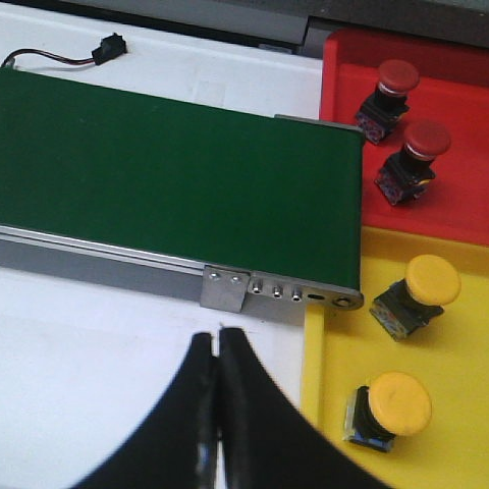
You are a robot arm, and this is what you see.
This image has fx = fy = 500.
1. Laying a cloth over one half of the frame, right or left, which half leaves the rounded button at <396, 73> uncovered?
Left
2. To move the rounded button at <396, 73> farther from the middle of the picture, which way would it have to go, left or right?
Right
